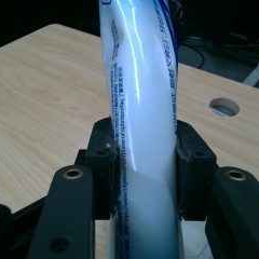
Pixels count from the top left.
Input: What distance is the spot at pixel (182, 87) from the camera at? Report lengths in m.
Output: Roughly 0.453 m from the viewpoint.
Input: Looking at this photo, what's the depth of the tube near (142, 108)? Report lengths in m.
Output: 0.086 m, roughly.
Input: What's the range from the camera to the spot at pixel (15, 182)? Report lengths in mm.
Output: 313 mm, roughly.
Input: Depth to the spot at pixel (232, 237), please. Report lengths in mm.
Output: Somewhere near 65 mm.
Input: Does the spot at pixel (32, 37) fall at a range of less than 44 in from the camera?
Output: Yes.
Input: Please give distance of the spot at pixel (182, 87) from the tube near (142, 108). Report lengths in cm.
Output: They're about 38.7 cm apart.
